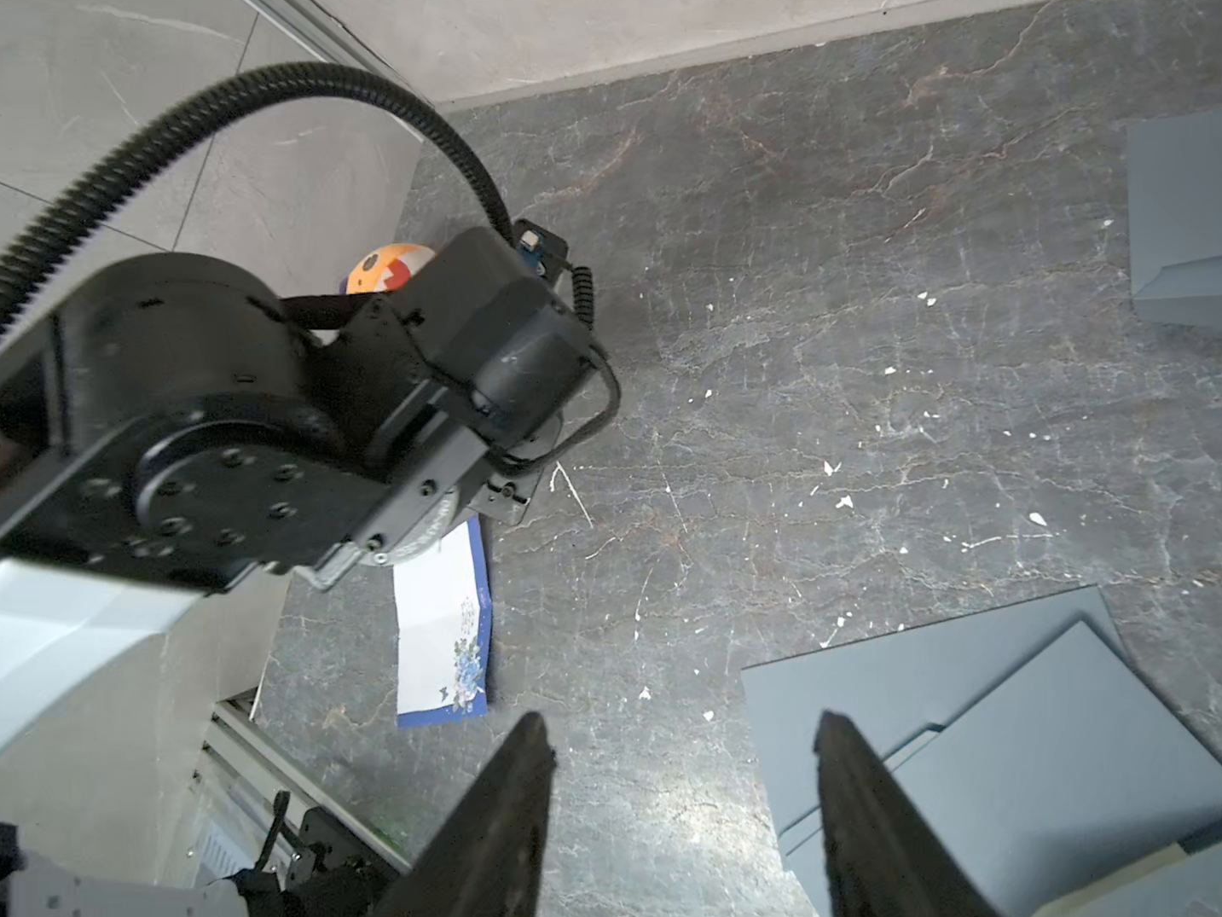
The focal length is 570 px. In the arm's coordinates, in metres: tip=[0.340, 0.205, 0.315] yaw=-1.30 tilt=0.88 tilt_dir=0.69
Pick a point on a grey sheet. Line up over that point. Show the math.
Grey sheet: at (1065, 778)
Going straight down, the gripper lands at: (911, 647)
Error right in the image ~ 0.071 m
Error up in the image ~ -0.058 m
Image right, in the arm's axes = (cos(yaw), sin(yaw)) = (cos(-1.30), sin(-1.30)) = (0.267, -0.964)
Image up, in the arm's axes = (-sin(yaw), cos(yaw)) = (0.964, 0.267)
Move = error right * image right + error up * image up = 0.071 * (0.267, -0.964) + (-0.058) * (0.964, 0.267) = (-0.037, -0.084) m
Target = tip + move = (0.340, 0.205) + (-0.037, -0.084) = (0.303, 0.121) m
Distance to move = sqrt((-0.037)**2 + (-0.084)**2) = 0.092 m
Lined up before the move (within 0.02 m)? 0.092 >= 0.02, so no
